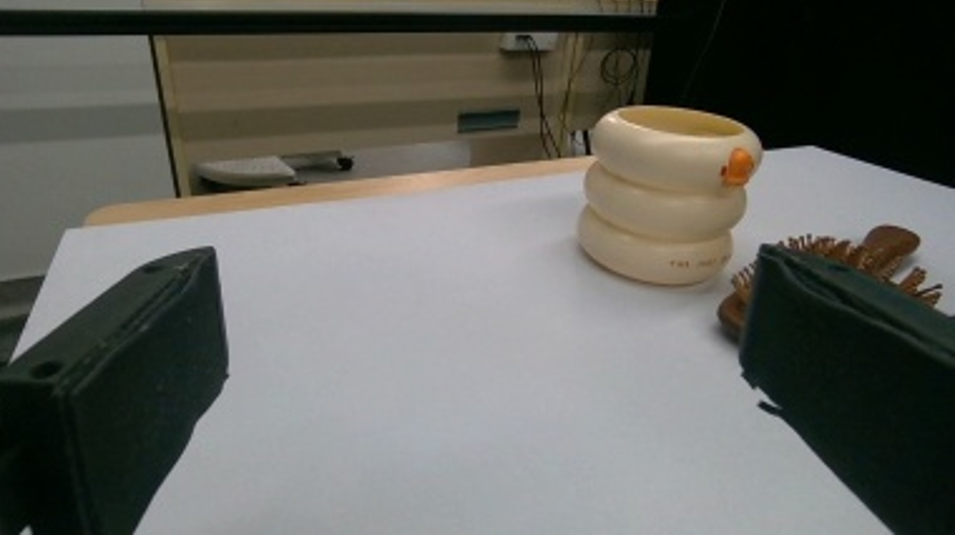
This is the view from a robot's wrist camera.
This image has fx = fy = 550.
the cup width (real) ... 10.4 centimeters
the cup observed depth ... 35.2 centimeters
